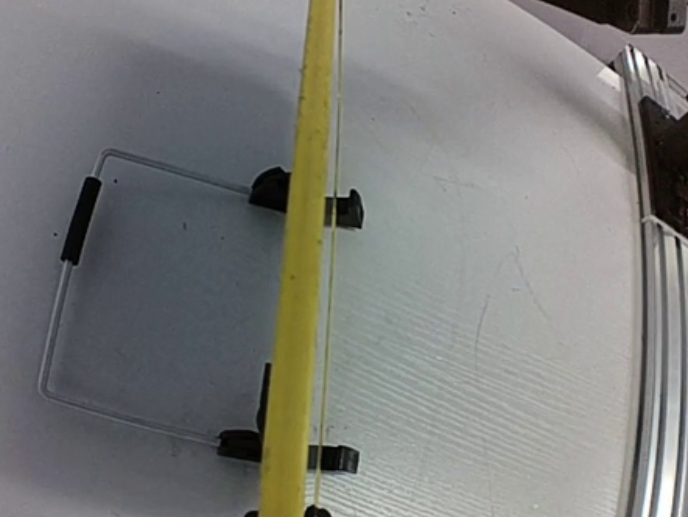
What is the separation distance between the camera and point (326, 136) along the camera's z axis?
8.9cm

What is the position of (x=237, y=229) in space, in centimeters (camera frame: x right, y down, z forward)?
(-6.6, -1.8, 32.5)

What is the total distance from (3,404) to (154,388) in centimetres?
8.4

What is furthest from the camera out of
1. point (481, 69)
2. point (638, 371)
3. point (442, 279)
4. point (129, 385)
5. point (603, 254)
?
point (481, 69)

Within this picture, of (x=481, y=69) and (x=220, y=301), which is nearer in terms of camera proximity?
(x=220, y=301)

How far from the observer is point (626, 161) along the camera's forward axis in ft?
1.741

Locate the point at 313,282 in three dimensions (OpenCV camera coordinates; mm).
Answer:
(-4, 3, 75)

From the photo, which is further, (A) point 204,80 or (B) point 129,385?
(A) point 204,80

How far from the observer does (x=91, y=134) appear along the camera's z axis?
318 millimetres

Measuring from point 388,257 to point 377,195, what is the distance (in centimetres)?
4.9

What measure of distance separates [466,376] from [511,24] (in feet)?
1.462

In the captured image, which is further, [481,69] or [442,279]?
[481,69]

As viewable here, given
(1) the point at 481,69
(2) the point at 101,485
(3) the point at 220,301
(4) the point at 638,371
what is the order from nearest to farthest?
1. (2) the point at 101,485
2. (3) the point at 220,301
3. (4) the point at 638,371
4. (1) the point at 481,69

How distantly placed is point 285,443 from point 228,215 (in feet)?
0.905

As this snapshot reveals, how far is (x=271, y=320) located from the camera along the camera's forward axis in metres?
0.307

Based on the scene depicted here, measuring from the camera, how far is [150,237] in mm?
302

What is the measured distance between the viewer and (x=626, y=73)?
62.5 centimetres

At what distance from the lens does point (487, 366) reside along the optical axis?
34.5cm

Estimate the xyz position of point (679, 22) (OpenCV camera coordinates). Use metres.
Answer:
(0.162, -0.110, 0.201)

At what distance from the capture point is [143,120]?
1.108 ft

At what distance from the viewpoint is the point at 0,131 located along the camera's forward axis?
0.296 meters

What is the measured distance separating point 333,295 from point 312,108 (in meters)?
0.242

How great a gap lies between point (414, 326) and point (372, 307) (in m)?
0.031
